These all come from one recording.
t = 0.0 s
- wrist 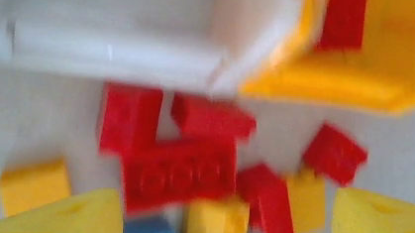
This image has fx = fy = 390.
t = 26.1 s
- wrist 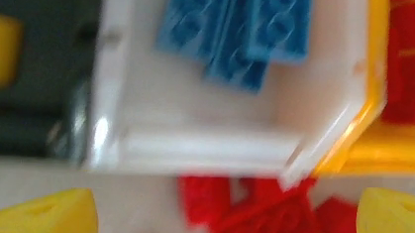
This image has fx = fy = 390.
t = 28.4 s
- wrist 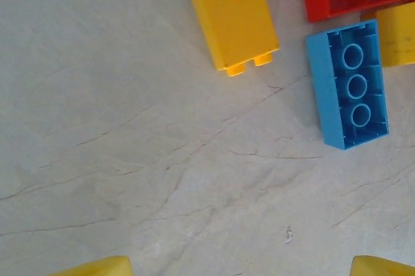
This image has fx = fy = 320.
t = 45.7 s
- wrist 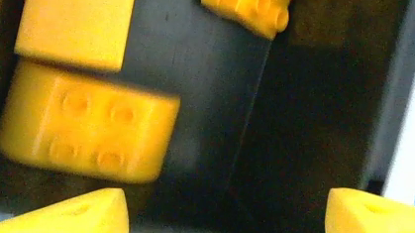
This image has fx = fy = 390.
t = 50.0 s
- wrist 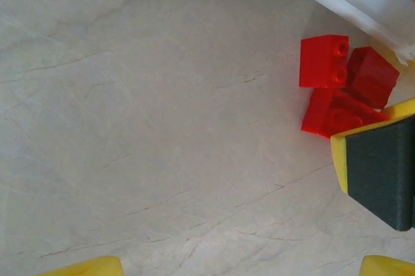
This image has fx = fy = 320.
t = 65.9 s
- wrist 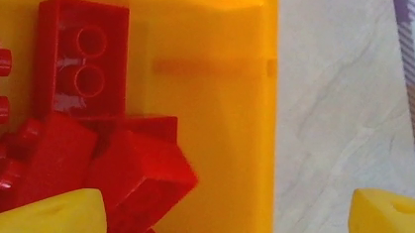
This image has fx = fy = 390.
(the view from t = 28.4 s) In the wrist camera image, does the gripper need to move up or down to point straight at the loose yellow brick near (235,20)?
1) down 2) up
2
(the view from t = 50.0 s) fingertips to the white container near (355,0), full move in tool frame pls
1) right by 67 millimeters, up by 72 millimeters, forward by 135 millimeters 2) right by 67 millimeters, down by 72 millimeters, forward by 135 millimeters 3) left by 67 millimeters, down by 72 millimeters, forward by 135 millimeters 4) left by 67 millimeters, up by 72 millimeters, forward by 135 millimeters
1
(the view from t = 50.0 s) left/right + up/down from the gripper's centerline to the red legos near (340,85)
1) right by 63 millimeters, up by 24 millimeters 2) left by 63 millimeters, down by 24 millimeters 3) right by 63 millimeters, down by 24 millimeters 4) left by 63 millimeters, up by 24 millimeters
1
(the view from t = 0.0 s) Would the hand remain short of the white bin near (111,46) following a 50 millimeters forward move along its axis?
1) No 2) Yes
2
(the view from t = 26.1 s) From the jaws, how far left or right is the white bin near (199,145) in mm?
left by 13 millimeters
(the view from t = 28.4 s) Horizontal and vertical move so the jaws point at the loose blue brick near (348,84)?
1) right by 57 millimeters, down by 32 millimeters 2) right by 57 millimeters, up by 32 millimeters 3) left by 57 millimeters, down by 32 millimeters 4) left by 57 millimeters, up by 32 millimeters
2
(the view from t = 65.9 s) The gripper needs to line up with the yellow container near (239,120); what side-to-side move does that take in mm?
right by 6 millimeters
